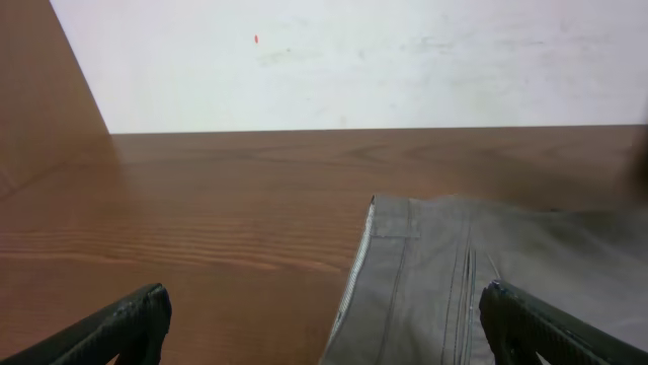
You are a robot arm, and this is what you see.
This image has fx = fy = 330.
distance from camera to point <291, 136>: 59 cm
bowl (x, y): no bowl in this image
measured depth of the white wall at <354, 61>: 53 cm
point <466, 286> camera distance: 29 cm
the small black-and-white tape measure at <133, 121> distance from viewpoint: no small black-and-white tape measure in this image
